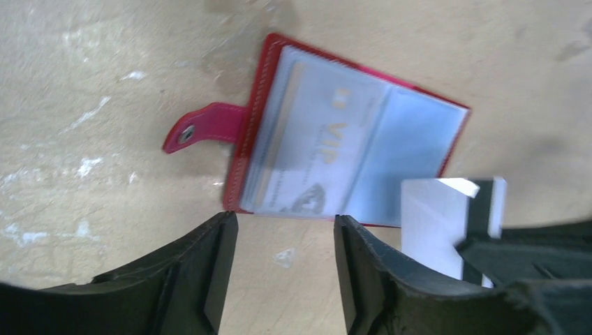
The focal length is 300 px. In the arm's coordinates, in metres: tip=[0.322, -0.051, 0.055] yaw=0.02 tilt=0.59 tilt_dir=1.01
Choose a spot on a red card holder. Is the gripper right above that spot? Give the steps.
Red card holder: at (225, 122)
Where the gripper would land: (264, 188)
Gap right in the picture ~ -0.020 m
Gap up in the picture ~ 0.042 m
Picture right, in the arm's axes = (cos(yaw), sin(yaw)) = (cos(0.02), sin(0.02)) = (1.000, 0.020)
Picture up, in the arm's axes = (-sin(yaw), cos(yaw)) = (-0.020, 1.000)
Move = gap right * picture right + gap up * picture up = -0.020 * (1.000, 0.020) + 0.042 * (-0.020, 1.000) = (-0.021, 0.042) m
Goal = tip + move = (0.322, -0.051) + (-0.021, 0.042) = (0.301, -0.009) m
Distance to move = sqrt((-0.021)**2 + 0.042**2) = 0.047 m
Lined up (within 0.02 m)? 0.047 >= 0.02, so no
